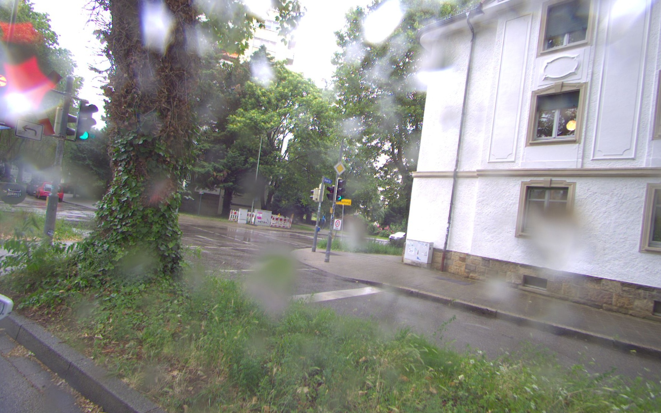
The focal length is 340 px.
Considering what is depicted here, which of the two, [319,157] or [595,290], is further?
[319,157]

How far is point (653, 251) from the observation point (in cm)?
895

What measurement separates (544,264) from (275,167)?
91.1 ft

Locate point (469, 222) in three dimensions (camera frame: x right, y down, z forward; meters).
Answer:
(5.24, 0.25, 12.95)

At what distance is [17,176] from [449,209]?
85.2m

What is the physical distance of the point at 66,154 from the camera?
681cm

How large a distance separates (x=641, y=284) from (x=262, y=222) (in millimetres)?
28487

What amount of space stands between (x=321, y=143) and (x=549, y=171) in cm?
2737

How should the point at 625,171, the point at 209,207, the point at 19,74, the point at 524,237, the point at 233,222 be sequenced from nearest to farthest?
1. the point at 19,74
2. the point at 625,171
3. the point at 524,237
4. the point at 233,222
5. the point at 209,207

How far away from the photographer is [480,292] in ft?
32.5

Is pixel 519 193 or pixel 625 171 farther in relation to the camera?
pixel 519 193

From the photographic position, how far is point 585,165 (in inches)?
403

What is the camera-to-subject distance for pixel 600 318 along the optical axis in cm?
822

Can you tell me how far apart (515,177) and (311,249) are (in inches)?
413

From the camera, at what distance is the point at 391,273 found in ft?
38.0

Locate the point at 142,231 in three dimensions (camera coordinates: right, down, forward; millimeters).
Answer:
(-2318, 184, 4160)

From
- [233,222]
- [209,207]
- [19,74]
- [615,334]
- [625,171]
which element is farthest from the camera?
[209,207]

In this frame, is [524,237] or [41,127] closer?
[41,127]

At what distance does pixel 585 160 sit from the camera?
10.2 meters

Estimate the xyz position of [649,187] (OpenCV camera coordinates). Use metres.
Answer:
(8.55, -0.73, 9.14)

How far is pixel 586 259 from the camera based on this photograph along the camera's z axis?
10031 millimetres

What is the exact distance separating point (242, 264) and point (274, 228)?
24.8 metres

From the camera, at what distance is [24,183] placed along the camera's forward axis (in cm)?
6675
